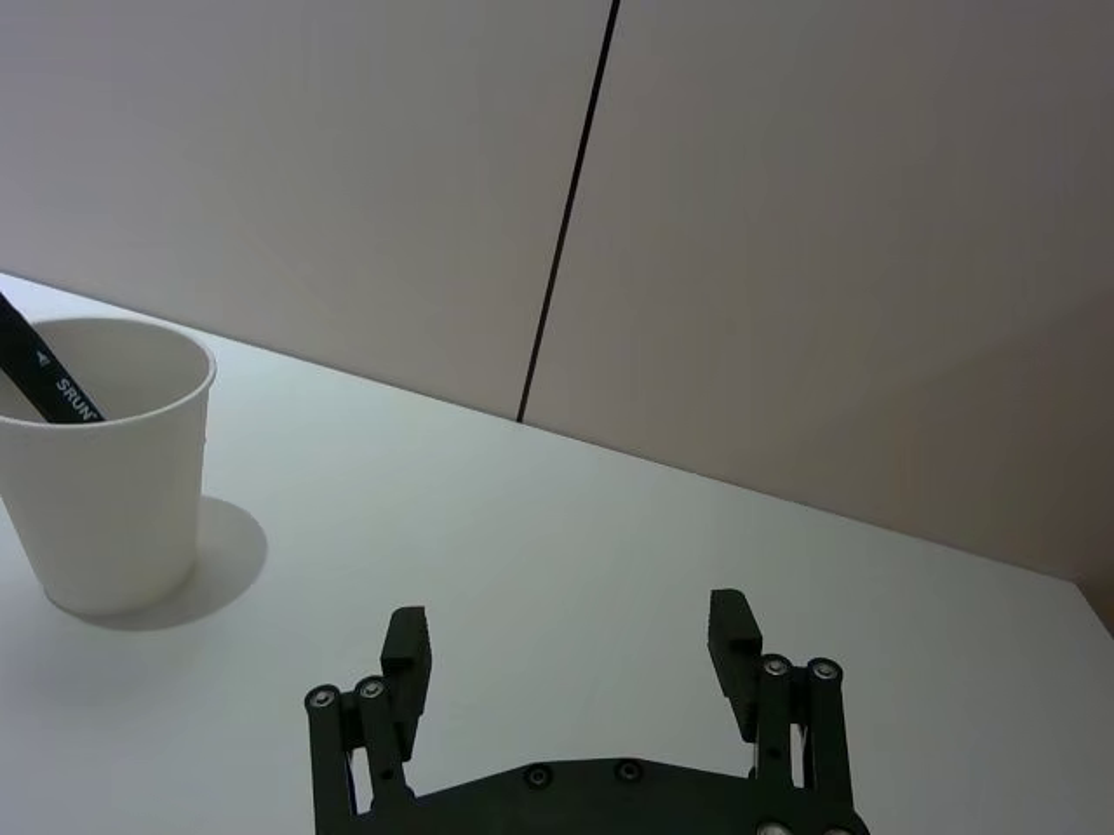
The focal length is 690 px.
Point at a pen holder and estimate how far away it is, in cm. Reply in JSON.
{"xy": [105, 472], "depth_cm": 25.3}
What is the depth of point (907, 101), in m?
0.358
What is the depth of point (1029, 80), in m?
0.342
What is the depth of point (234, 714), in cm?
29.0
